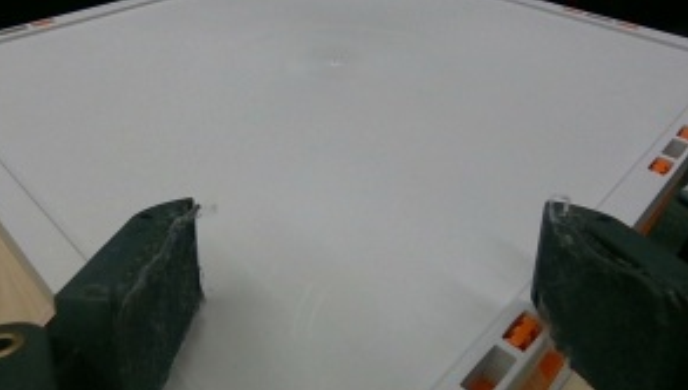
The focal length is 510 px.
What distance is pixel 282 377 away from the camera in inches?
3.65

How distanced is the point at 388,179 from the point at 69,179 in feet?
0.29

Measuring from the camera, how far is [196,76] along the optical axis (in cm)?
19.0

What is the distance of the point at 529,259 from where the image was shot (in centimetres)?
10.6

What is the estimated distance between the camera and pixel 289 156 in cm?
15.2

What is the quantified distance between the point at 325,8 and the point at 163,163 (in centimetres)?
14.2

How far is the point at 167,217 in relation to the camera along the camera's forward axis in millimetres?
85

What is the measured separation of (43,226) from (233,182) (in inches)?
1.91

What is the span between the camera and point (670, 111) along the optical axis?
0.18 metres

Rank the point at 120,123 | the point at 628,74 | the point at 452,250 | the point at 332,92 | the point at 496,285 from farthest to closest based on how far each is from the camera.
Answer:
the point at 628,74 → the point at 332,92 → the point at 120,123 → the point at 452,250 → the point at 496,285

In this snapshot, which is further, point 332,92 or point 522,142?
point 332,92

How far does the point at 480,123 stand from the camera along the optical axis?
0.567ft

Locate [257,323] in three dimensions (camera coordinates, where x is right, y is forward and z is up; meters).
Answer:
(-0.017, 0.100, -0.025)

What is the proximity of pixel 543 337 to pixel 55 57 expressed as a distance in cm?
20.2

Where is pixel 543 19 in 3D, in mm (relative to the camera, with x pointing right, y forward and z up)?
(97, 253, 85)

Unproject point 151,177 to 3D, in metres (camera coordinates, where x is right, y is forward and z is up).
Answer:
(-0.054, 0.140, 0.005)

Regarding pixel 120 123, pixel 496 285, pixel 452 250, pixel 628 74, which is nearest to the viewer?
pixel 496 285

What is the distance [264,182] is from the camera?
142 mm

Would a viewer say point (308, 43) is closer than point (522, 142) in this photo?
No

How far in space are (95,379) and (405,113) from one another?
134 millimetres

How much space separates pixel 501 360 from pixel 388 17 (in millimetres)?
197

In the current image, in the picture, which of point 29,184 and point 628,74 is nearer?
point 29,184

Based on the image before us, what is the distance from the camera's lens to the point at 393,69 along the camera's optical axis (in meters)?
0.20
